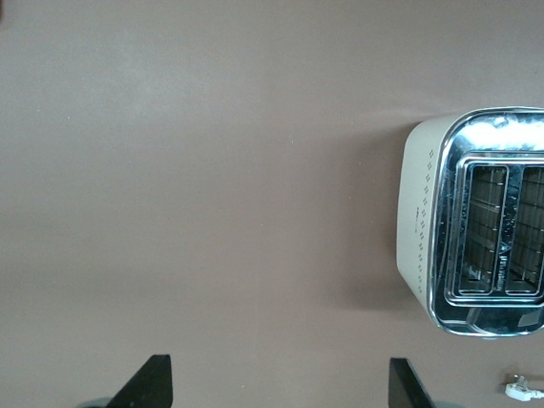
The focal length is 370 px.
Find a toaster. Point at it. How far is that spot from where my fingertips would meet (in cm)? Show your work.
Where the fingertips would meet: at (283, 365), depth: about 16.4 cm
Toaster: at (492, 177), depth: about 39.6 cm
Ahead = object depth - fingertip depth = 39.6 - 16.4 = 23.2 cm
Right of the fingertips: about 21.0 cm
Down from the fingertips: about -11.7 cm
Distance = sqrt(ahead^2 + right^2 + down^2) = sqrt(23.2^2 + 21.0^2 + (-11.7)^2) = 33.4 cm
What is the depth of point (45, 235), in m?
0.58
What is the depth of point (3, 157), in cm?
54.9
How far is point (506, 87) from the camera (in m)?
0.53
